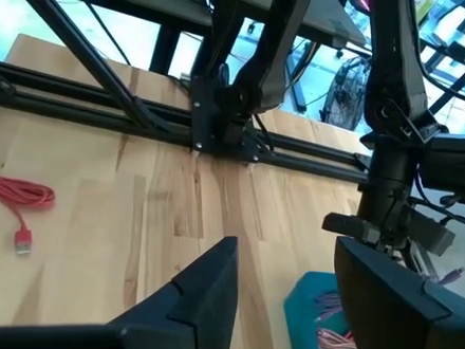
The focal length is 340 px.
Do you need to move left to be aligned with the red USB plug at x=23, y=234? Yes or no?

yes

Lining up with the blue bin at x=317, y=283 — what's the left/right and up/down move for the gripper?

right: 0.069 meters / down: 0.229 meters

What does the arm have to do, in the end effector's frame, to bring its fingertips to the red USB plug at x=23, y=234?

left: 0.281 meters / down: 0.127 meters / forward: 0.250 meters

